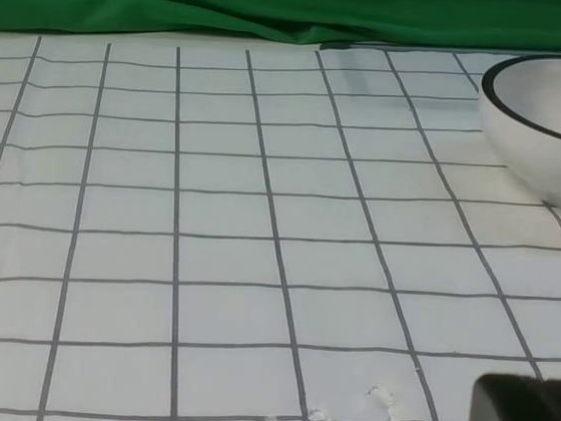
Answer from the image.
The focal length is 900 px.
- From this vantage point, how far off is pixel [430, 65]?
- about 62.2 cm
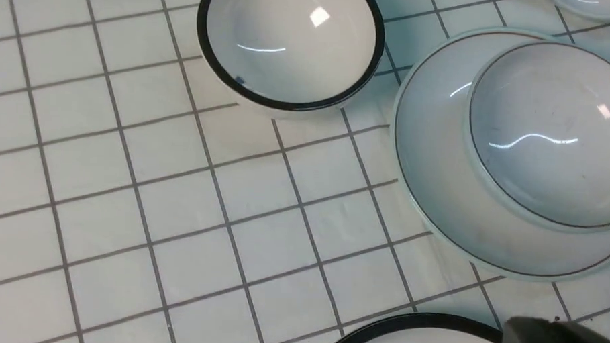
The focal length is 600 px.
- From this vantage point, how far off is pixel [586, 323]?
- about 38.0 cm
